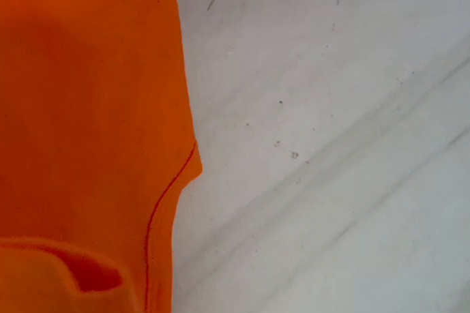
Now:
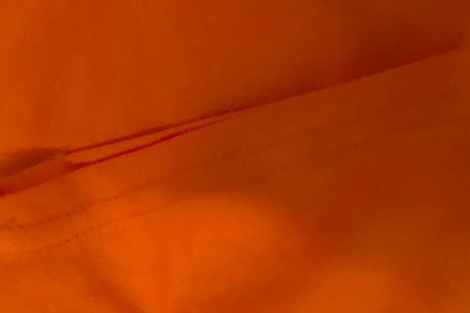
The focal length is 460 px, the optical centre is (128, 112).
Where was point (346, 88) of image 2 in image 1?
[14, 223]
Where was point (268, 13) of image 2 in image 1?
out of view
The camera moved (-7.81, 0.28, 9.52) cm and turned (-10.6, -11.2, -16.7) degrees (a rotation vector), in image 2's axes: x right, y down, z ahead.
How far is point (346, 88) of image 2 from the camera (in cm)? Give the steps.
Match in image 1: (14, 223)
Lens distortion: small, but non-square pixels can throw off triangulation
Depth by eye ≈ 13.1 cm
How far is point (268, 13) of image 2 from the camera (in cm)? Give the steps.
Match in image 1: out of view, so can't triangulate
Depth by eye ≈ 13.0 cm
